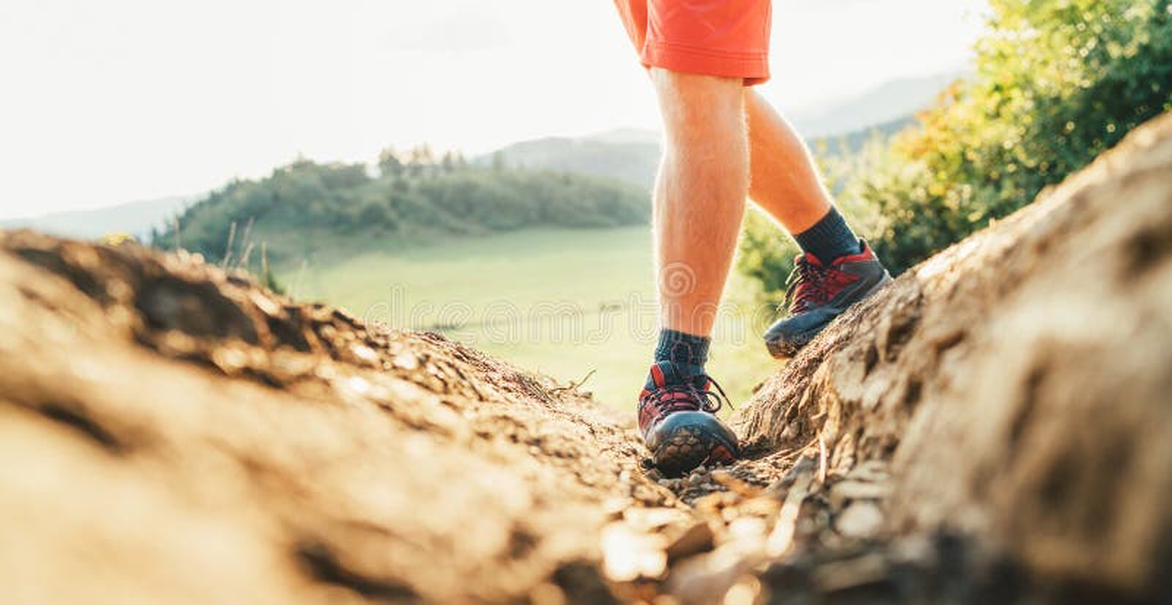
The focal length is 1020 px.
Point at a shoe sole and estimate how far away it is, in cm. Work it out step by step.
Position in the image: (813, 333)
Endpoints: (772, 355), (894, 280)
Size in the image = √((894 − 772)² + (355 − 280)²) = 143 px
Physical size ≈ 21.0 cm
Depth = focal length × physical size / size in the image = 1020 × 21.0 / 143 = 149.8 cm
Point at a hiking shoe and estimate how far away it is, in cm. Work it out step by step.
Position in the image: (822, 296)
Endpoints: (765, 344), (873, 254)
Size in the image = √((873 − 765)² + (344 − 254)²) = 141 px
Physical size ≈ 20.9 cm
Depth = focal length × physical size / size in the image = 1020 × 20.9 / 141 = 151.2 cm
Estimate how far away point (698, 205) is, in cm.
120.9
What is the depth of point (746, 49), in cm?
122.5
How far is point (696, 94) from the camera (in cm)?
121.3
